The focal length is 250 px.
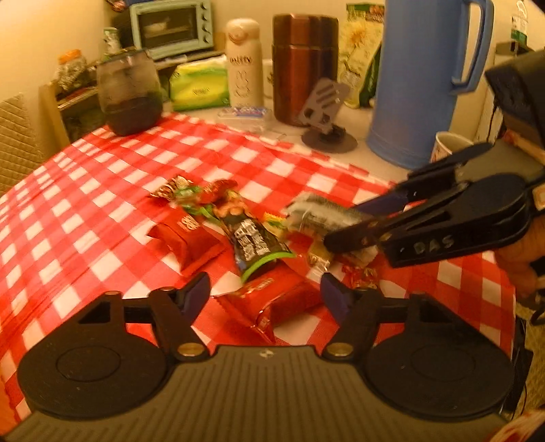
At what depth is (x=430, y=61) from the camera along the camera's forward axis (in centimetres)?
21.8

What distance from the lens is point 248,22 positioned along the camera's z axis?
1.129 ft

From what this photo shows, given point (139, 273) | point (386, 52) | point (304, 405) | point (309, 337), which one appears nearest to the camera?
point (304, 405)

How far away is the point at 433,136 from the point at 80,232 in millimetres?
460

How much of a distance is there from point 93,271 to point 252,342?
161mm

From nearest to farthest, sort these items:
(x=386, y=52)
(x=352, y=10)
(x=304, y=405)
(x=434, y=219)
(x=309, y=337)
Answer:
(x=304, y=405) → (x=434, y=219) → (x=309, y=337) → (x=386, y=52) → (x=352, y=10)

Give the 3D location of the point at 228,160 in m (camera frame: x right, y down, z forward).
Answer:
(-0.049, -0.071, 0.325)

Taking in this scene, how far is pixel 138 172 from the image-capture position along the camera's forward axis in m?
0.319

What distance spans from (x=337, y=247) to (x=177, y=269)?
13.1cm

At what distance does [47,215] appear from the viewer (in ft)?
0.839

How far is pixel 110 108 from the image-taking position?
373 mm

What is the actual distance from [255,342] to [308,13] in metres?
1.105

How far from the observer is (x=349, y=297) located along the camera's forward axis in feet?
0.315

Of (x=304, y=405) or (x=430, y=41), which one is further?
(x=430, y=41)

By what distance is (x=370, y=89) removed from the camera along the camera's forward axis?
1.527 ft

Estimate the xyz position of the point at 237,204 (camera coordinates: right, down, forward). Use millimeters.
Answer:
(-25, -9, 228)

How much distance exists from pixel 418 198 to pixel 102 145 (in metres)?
0.501

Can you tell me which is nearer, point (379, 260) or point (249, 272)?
point (249, 272)

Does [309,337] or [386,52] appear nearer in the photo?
[309,337]

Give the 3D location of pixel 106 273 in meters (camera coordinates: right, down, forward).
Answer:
(-0.145, 0.054, 0.195)

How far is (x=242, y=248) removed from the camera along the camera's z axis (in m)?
0.190

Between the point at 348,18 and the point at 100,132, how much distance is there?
2.118 ft

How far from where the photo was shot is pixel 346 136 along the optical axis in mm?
385
